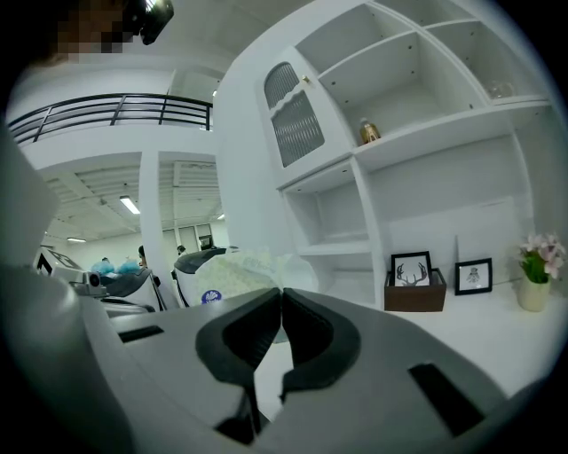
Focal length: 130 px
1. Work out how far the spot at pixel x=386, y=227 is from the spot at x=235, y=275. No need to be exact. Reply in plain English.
The spot at pixel x=386, y=227 and the spot at x=235, y=275 are 57 cm apart.
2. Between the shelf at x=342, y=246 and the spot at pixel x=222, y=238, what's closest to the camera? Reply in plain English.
Comparing the shelf at x=342, y=246 with the spot at pixel x=222, y=238, the nearer to the camera is the shelf at x=342, y=246.
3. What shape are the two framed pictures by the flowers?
Rectangular
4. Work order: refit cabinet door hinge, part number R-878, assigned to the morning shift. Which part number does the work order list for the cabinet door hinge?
R-878
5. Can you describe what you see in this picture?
Your black gripper jaws point toward a white shelving unit with a small bottle, framed pictures and a pot of pink flowers, with a railed upper level and other equipment in the background.
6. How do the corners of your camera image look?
Dark, with heavy vignetting
